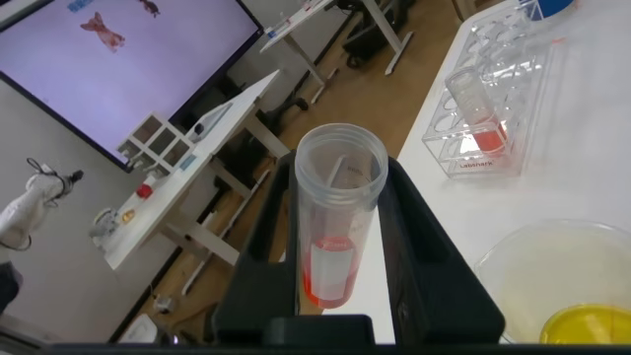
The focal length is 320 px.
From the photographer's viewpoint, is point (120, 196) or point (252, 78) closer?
point (120, 196)

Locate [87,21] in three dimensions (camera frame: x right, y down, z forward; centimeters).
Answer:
(-163.5, -114.0, 231.4)

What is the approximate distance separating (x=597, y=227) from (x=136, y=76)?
2.913 metres

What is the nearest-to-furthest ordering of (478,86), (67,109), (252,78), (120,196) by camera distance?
(478,86) < (67,109) < (120,196) < (252,78)

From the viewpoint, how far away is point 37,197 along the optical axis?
1099 millimetres

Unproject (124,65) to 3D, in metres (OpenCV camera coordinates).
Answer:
(-1.439, -0.861, 2.455)

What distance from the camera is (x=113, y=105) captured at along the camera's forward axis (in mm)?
2400

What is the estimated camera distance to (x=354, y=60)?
10.470 feet

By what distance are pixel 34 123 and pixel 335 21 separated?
11.940 ft

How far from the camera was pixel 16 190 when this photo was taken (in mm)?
2252

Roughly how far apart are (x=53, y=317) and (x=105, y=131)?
4.804 ft

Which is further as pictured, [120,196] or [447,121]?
[120,196]

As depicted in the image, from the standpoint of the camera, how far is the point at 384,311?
1.091 feet

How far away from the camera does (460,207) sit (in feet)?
1.164

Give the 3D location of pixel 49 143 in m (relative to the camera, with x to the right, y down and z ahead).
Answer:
(-1.953, -0.248, 2.367)

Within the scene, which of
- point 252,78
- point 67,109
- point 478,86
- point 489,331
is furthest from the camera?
point 252,78

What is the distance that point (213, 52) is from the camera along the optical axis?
114.38 inches

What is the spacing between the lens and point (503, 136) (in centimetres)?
33.5

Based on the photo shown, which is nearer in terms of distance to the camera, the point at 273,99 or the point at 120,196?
the point at 120,196

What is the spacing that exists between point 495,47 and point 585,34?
11.4 cm

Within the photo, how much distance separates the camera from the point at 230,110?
180.2 cm

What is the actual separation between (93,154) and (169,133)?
127.5 centimetres

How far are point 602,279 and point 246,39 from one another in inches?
131.38
